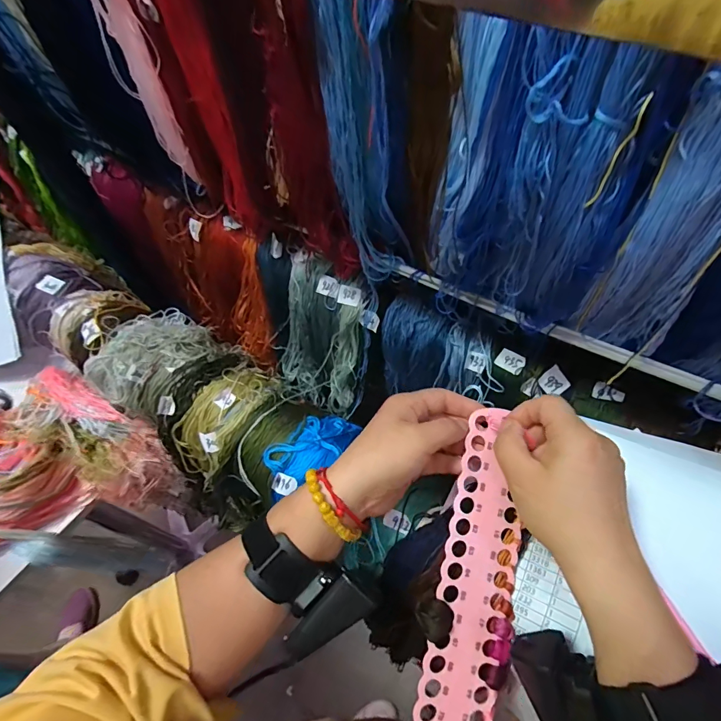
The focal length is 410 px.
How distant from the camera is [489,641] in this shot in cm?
27.0

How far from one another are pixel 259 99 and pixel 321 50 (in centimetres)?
8.6

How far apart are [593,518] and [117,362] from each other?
1.497 feet

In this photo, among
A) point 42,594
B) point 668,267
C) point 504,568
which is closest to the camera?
point 668,267

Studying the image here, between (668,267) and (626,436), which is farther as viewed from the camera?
(626,436)

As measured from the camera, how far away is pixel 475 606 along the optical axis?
27.5cm

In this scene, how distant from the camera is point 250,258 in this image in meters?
0.49

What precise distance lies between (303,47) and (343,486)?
0.889 ft

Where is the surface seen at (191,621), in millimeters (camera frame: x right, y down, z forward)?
(-106, 165, 248)

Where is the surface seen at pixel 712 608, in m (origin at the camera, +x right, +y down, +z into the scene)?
(0.246, 0.174, 0.256)

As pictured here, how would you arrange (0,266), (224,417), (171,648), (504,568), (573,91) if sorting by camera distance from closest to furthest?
(573,91) → (171,648) → (504,568) → (224,417) → (0,266)

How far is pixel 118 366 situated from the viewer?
443mm

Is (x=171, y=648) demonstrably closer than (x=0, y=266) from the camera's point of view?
Yes

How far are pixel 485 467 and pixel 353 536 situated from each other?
111mm

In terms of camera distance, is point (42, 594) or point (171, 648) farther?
point (42, 594)

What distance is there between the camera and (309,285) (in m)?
0.45

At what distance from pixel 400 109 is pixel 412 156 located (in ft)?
0.09

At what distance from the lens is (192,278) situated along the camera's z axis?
0.57 m

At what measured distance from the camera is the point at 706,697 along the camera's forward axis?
17.7cm

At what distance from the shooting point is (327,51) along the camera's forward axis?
0.26 m

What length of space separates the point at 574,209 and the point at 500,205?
1.64 inches

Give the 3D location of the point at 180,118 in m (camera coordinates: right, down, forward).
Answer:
(-0.158, -0.211, 0.391)

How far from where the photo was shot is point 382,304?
412 millimetres
